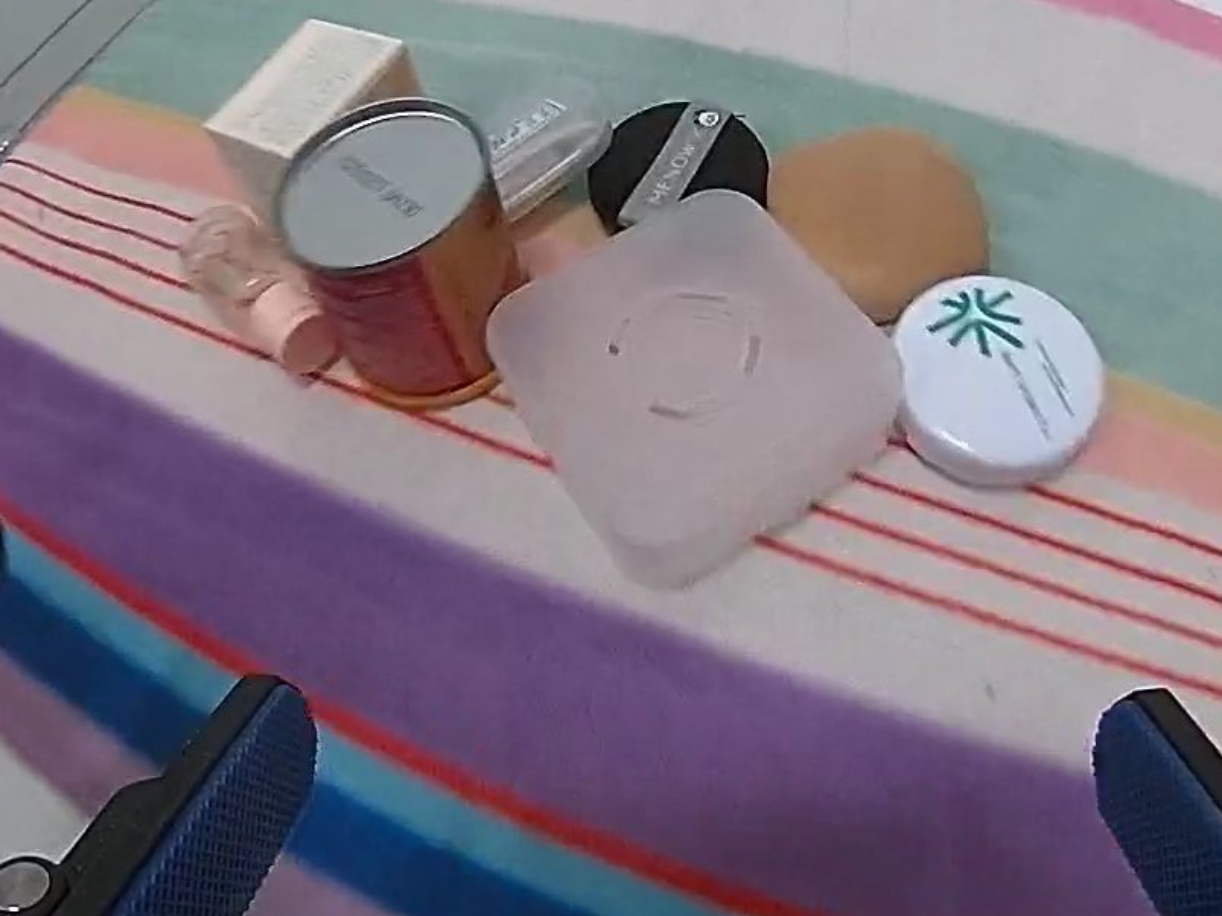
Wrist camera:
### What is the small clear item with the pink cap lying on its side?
A small bottle

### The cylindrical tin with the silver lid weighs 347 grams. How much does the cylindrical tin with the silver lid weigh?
The tin weighs 347 grams.

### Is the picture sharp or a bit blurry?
It is a bit blurry, and the fine print on the items is hard to read.

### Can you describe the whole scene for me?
A group of small items, including a tin, a bottle, a box and several round and square pieces, sits close together on a colourful striped cloth. Two blue and black gripper fingers reach in from the bottom corners.

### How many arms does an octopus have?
An octopus has eight arms.

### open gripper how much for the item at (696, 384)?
about 0.082 metres

